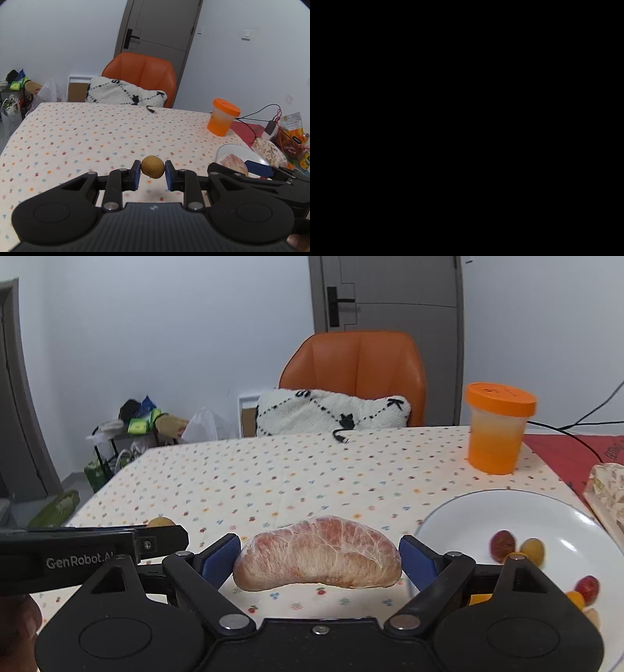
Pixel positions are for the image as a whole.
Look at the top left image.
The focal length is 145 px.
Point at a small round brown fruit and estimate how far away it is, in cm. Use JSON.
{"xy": [152, 169], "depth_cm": 13.7}
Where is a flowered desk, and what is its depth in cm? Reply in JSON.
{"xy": [96, 131], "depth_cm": 31.7}
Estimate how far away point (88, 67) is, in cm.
134.9
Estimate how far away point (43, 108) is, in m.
0.340
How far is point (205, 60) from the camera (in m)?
1.311
